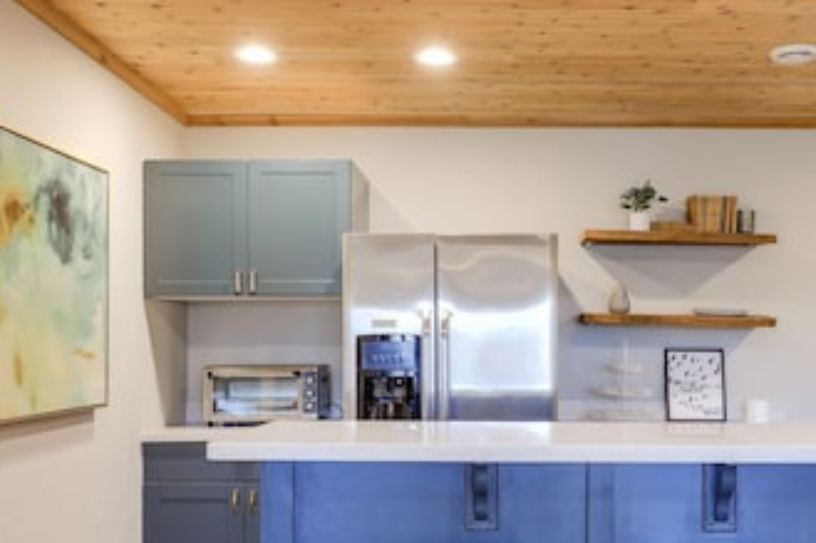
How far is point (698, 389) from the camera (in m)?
4.67
